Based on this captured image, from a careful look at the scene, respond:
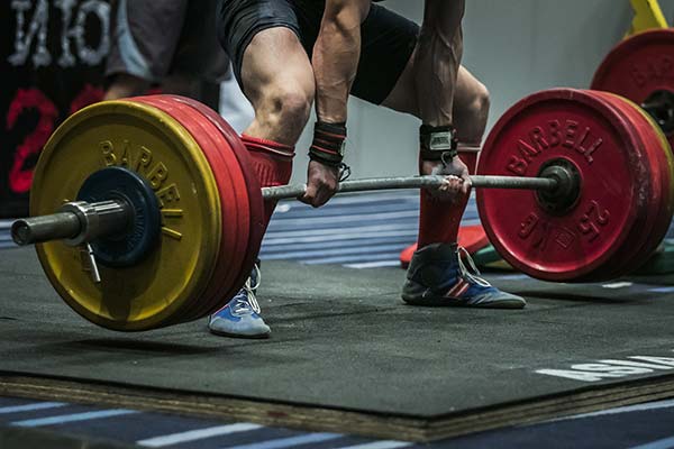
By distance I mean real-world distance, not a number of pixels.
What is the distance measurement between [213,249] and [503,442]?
35.1 inches

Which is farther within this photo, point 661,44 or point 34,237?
point 661,44

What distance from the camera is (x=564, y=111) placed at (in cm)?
603

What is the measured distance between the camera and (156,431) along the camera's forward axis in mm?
3470

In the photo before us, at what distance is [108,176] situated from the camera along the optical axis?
4.35m

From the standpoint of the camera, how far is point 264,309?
5.50 m

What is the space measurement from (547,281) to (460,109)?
0.54m

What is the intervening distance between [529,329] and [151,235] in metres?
1.10

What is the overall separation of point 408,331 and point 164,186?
863 mm

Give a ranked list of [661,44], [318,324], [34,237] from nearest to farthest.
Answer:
[34,237], [318,324], [661,44]

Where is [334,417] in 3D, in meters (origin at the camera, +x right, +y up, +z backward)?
(0.00, -0.28, -3.52)

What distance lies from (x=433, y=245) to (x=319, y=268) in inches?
54.6

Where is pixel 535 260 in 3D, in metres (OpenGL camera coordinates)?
(0.50, -0.09, -6.08)

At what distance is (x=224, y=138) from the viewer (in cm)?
427

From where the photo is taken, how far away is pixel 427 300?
5.73m

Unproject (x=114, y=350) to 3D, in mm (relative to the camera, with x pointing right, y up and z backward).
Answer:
(-403, -229, -4391)

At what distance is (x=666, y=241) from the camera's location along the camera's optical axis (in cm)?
729

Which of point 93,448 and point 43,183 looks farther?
point 43,183

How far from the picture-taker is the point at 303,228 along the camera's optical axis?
30.7 ft

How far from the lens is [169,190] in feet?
14.0

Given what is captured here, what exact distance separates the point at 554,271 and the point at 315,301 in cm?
63

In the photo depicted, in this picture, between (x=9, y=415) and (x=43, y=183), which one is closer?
(x=9, y=415)

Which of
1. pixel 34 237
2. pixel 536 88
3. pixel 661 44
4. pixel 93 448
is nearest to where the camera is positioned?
pixel 93 448
